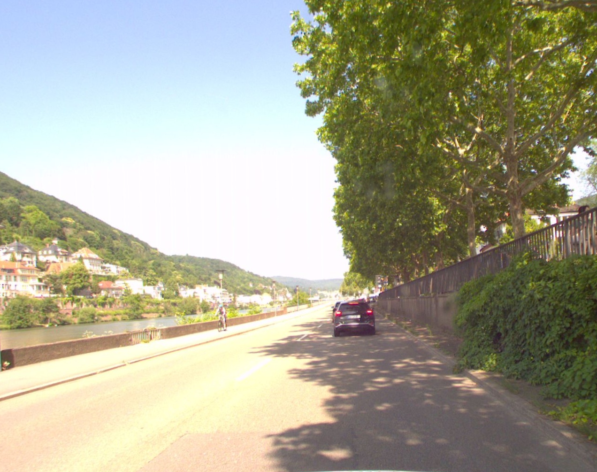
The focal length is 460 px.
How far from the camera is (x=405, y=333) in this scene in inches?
753

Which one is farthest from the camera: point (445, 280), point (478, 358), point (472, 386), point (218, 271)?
point (218, 271)

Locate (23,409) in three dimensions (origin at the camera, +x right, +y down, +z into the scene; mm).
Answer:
(-4621, 2955, 8113)

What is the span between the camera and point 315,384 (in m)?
8.22

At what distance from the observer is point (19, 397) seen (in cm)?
969

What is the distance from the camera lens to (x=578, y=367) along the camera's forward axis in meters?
5.45

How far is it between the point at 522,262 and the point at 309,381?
15.4 feet

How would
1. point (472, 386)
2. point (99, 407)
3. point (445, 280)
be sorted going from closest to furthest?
point (472, 386), point (99, 407), point (445, 280)

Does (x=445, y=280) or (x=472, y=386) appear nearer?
(x=472, y=386)

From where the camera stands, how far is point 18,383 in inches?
440

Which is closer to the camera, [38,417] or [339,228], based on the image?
[38,417]

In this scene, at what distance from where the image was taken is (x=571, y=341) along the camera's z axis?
616 centimetres

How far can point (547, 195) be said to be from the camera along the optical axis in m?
26.0

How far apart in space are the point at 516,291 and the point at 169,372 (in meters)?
8.38

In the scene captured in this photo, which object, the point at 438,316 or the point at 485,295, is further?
the point at 438,316

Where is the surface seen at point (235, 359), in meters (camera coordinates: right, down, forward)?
(-1.73, 3.51, 12.99)

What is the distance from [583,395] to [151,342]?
66.9ft

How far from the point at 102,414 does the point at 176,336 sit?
18.8 meters

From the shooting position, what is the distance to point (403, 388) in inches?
291

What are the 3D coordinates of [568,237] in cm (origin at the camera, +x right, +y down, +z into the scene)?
(437, 1, 690)

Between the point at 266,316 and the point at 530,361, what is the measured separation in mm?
43357

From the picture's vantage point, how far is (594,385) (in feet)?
16.6

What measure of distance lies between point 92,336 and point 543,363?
1809cm
